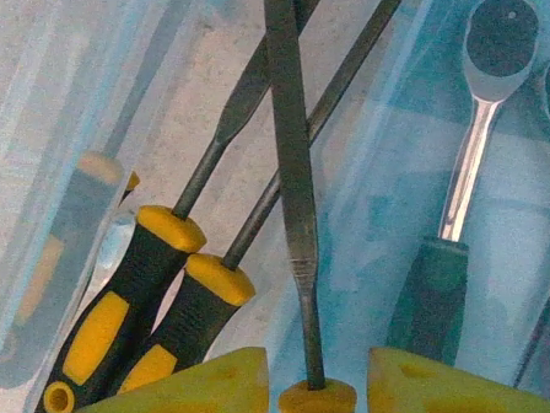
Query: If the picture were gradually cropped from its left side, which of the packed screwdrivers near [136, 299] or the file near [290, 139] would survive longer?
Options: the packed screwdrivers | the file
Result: the file
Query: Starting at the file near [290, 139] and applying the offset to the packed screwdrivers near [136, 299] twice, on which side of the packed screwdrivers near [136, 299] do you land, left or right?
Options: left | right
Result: left
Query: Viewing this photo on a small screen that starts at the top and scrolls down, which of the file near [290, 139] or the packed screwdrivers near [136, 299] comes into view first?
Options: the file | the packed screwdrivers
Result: the file
